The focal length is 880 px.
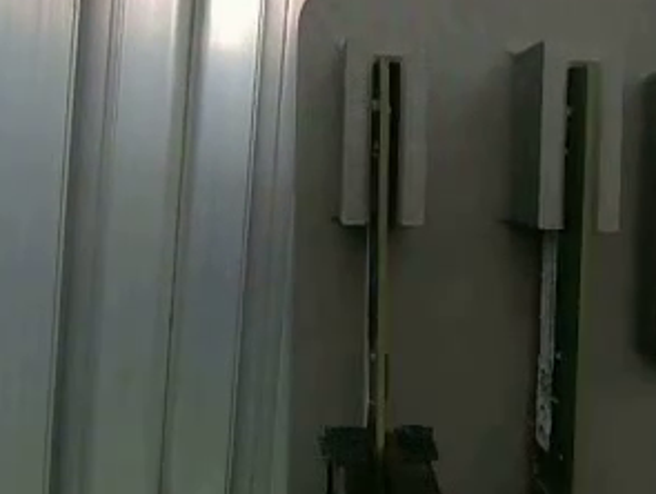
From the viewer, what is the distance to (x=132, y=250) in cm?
19.0

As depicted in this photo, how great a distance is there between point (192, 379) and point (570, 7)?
0.113 metres

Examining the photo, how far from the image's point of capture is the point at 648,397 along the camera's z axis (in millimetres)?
186

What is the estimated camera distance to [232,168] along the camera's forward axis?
0.189 metres

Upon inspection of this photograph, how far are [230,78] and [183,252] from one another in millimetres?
39

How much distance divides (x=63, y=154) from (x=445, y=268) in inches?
3.35

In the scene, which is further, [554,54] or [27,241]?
[27,241]

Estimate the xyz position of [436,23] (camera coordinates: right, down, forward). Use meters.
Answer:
(0.023, -0.046, 0.179)

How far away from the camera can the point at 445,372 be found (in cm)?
18.5

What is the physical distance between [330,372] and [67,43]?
0.090 meters

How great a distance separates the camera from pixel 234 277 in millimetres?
191

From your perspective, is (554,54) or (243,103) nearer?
(554,54)

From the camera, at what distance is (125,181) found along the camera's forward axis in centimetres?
18.9

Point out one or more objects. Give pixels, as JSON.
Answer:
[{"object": "ram", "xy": [385, 241]}]

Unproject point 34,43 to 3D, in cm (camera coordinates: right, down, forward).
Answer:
(-6.3, -4.4, 18.6)

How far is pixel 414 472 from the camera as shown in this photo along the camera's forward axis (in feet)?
0.436

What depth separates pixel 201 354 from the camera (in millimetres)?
193
